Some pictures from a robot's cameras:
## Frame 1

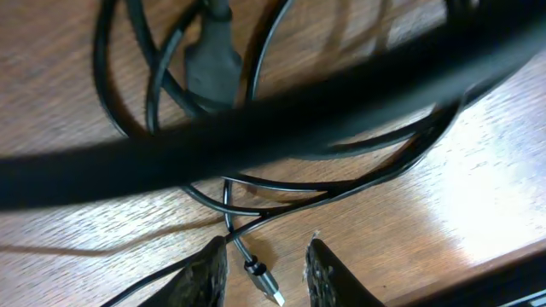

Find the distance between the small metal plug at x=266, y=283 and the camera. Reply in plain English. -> In camera coordinates, the small metal plug at x=266, y=283 has a depth of 14.1 centimetres.
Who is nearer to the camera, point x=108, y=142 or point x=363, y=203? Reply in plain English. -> Point x=108, y=142 and point x=363, y=203 differ in depth, and the closer of them is point x=108, y=142.
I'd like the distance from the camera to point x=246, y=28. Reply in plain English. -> Along the camera's viewing axis, point x=246, y=28 is 8.5 centimetres out.
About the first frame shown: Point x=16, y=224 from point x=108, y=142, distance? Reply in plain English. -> Point x=16, y=224 and point x=108, y=142 are 5.8 centimetres apart.
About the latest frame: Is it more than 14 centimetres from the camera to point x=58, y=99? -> No
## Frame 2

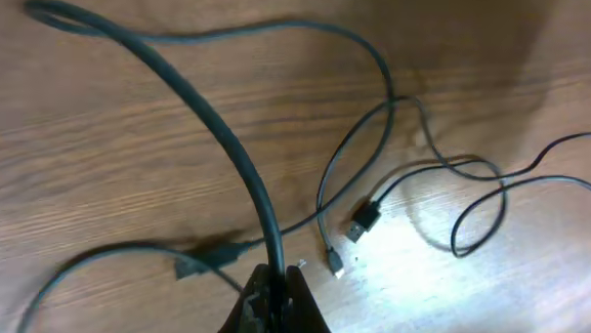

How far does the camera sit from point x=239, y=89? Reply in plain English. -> The distance from the camera to point x=239, y=89 is 20.7 centimetres.
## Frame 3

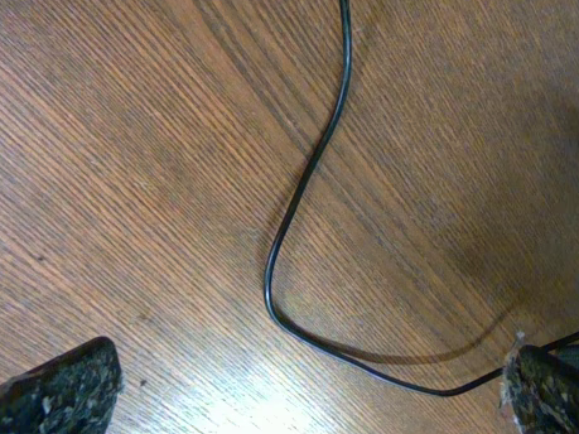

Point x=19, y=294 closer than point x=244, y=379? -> Yes
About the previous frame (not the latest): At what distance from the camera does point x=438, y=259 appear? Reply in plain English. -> The camera is separated from point x=438, y=259 by 29.6 centimetres.
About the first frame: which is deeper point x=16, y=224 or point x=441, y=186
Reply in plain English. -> When point x=16, y=224 and point x=441, y=186 are compared by camera distance, the farther is point x=441, y=186.
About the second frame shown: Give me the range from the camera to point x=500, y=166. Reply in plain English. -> The camera is separated from point x=500, y=166 by 31.1 centimetres.
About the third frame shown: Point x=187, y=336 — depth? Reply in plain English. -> Point x=187, y=336 sits 18.4 centimetres from the camera.
